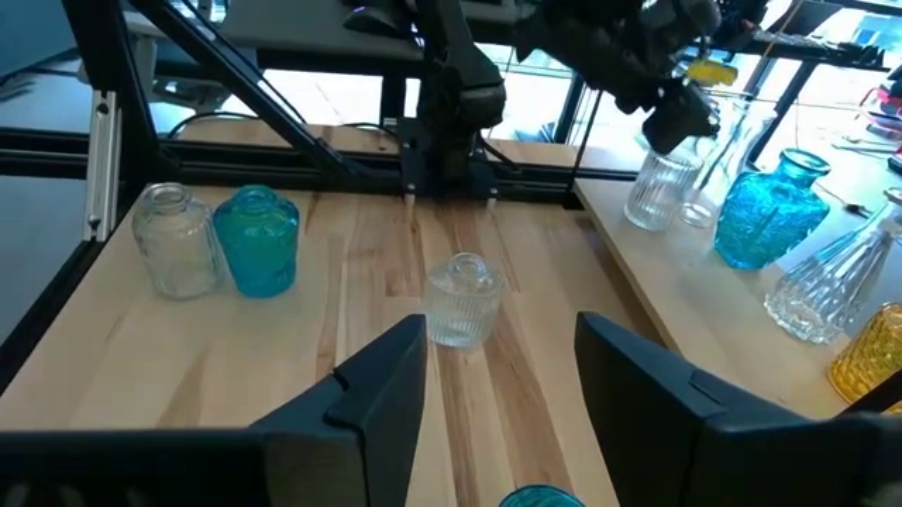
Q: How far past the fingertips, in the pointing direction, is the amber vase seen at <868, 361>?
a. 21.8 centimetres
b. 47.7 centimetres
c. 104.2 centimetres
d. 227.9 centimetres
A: a
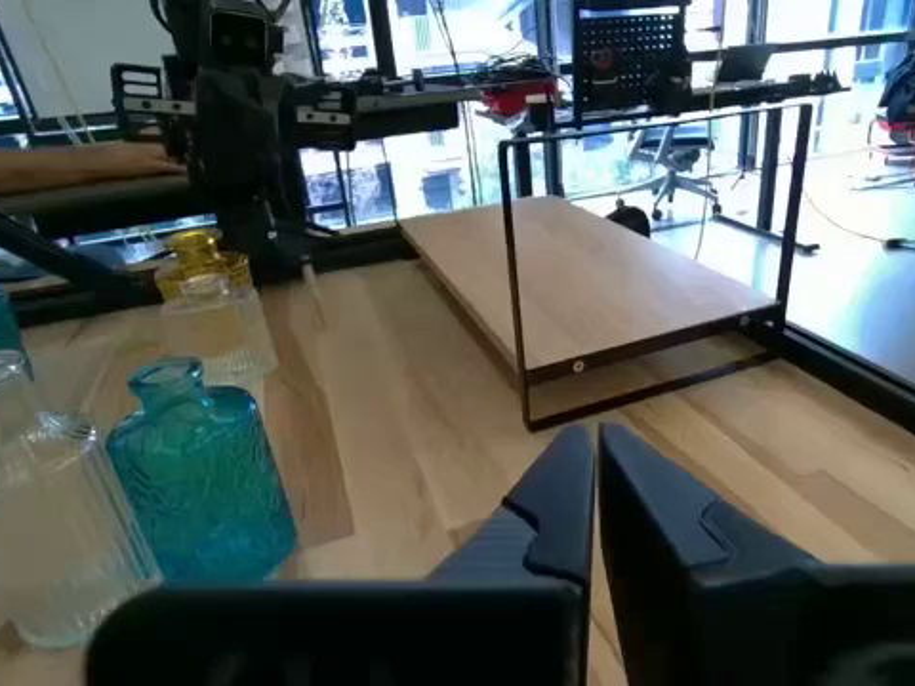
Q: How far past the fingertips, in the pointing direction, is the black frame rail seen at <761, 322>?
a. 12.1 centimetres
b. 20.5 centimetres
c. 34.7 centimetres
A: c
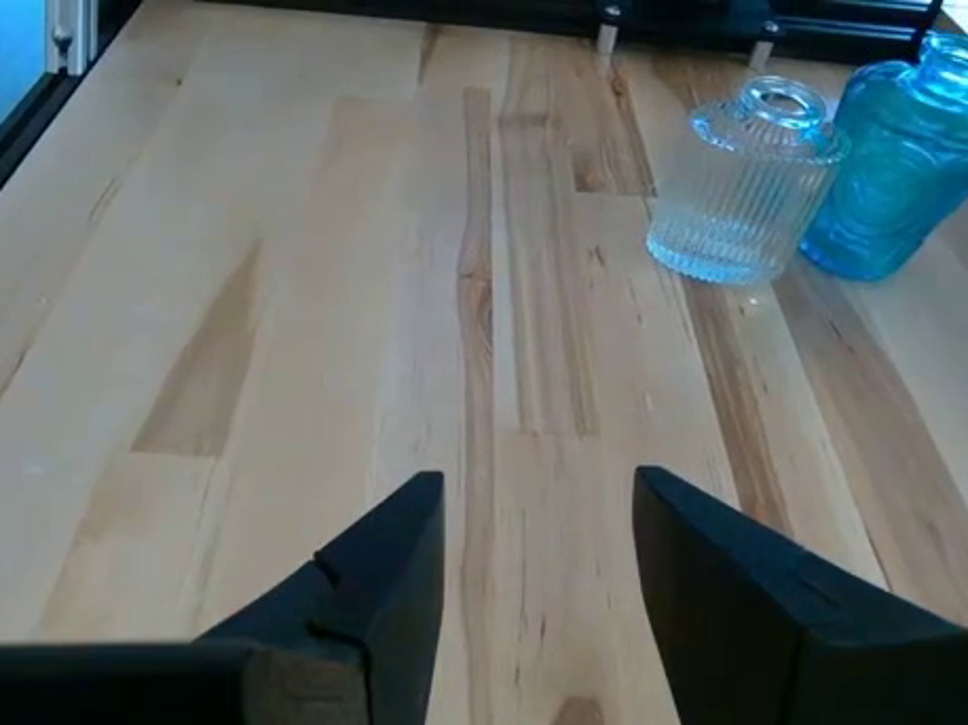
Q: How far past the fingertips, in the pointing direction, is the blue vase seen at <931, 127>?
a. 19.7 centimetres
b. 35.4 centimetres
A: a
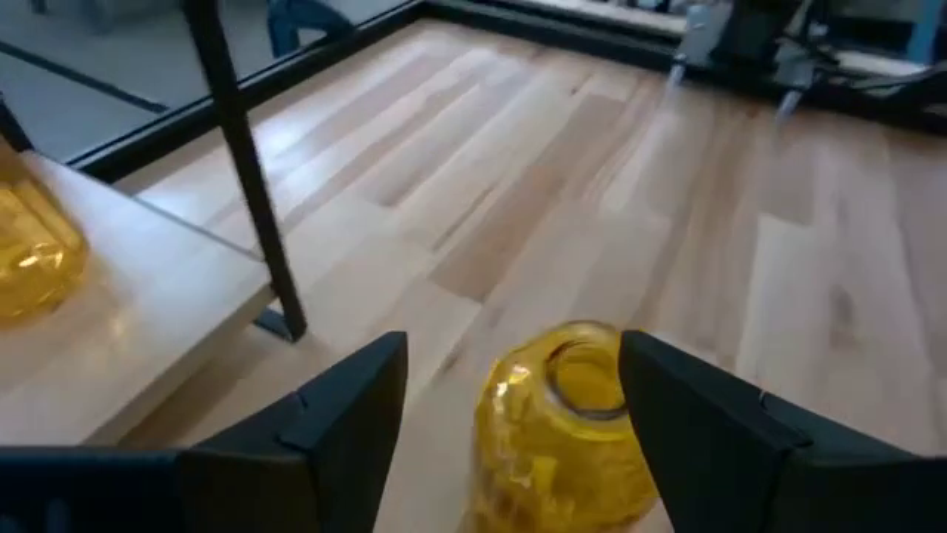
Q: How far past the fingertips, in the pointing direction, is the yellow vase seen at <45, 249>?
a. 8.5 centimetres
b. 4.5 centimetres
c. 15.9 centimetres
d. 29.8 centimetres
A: a
